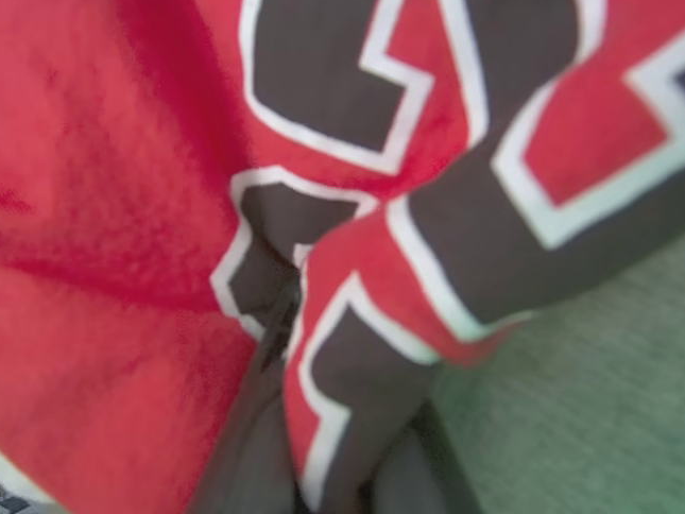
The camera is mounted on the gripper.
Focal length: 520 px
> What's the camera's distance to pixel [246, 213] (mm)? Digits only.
95
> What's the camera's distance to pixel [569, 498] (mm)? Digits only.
82
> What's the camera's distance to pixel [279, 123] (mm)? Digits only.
85
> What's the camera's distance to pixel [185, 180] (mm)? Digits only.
94
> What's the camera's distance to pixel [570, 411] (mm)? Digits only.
80
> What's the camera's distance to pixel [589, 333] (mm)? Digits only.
78
